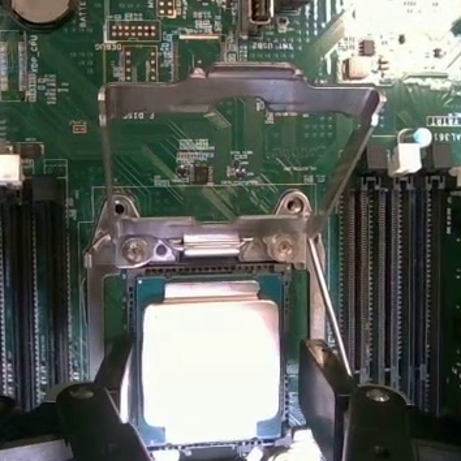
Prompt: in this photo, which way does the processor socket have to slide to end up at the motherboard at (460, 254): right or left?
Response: right

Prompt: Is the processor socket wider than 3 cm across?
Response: Yes

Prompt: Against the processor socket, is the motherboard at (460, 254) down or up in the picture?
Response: up

